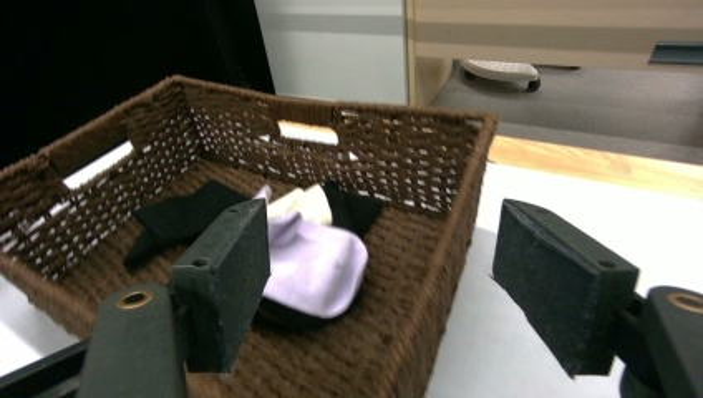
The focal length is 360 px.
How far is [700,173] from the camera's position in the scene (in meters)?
0.37

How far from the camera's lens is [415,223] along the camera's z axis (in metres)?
0.36

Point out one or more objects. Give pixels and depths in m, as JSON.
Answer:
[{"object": "lilac cloth", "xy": [319, 266], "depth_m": 0.281}]

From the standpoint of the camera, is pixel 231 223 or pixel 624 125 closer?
pixel 231 223

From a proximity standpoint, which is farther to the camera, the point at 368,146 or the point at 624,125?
the point at 624,125

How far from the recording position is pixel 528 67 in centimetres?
172.6

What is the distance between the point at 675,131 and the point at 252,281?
1.88 metres

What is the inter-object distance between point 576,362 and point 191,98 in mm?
475

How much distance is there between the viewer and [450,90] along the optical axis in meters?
1.90

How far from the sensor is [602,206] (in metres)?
0.35

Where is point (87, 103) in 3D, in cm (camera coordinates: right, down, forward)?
(-95.9, -34.6, 130.1)

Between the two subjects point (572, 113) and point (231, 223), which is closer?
point (231, 223)

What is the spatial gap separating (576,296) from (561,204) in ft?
1.09

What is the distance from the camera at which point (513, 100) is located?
1745 mm

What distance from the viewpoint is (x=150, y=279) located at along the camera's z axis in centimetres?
35.1

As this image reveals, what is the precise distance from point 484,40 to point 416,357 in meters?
1.42

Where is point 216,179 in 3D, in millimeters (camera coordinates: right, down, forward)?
(-164, -23, 440)

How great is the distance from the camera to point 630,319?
6.4 cm
